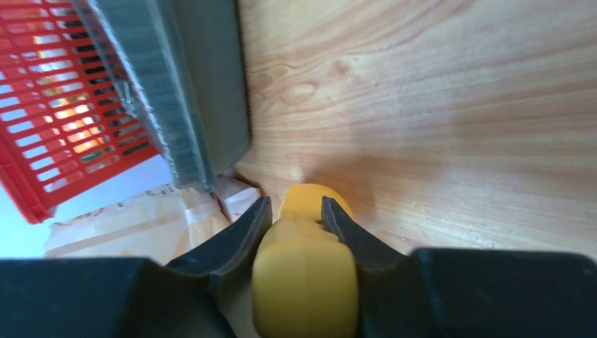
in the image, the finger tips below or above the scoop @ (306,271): above
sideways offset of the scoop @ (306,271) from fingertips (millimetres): right by 9
